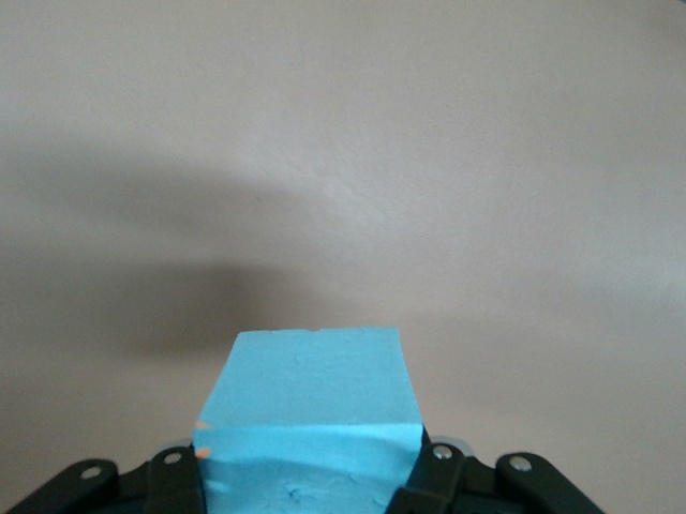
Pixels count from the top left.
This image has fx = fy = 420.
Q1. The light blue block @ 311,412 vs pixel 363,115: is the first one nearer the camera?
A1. yes

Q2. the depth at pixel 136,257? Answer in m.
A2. 0.285 m

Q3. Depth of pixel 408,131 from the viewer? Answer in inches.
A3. 12.0 in

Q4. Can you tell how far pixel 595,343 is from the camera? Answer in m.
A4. 0.362 m

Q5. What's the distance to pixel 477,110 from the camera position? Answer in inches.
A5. 12.3 in

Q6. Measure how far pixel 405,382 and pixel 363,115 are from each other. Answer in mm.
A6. 222 mm

